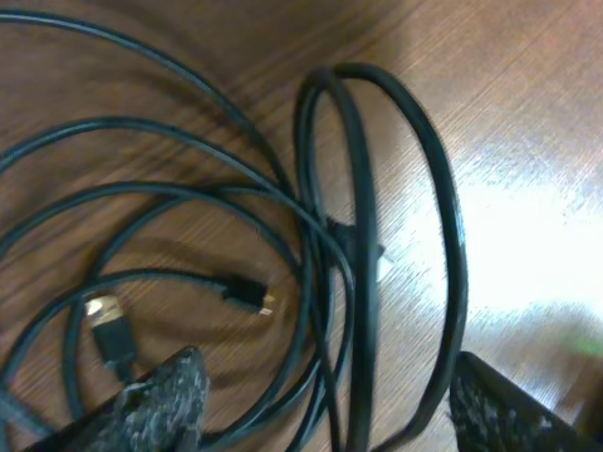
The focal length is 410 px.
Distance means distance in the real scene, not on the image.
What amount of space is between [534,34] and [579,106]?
6.9 centimetres

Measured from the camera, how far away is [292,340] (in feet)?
0.746

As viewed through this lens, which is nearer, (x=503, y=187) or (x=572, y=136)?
(x=503, y=187)

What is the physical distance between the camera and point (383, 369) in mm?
244

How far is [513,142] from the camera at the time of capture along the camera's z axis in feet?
0.948

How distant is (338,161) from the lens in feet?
0.814

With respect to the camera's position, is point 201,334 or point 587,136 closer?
point 201,334

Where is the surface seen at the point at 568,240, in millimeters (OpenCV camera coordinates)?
(206, 11, 297)

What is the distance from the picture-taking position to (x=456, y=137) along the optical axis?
10.82 inches

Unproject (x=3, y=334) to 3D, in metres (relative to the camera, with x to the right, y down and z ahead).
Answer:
(-0.134, 0.049, 0.195)

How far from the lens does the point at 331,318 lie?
9.22 inches

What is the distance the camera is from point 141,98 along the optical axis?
220 millimetres

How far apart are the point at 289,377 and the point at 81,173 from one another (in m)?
0.151

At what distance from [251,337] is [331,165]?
109 mm

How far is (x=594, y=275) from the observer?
0.301 m

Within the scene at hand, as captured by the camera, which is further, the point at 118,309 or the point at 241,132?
the point at 241,132

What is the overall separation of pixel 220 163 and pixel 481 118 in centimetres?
18.7
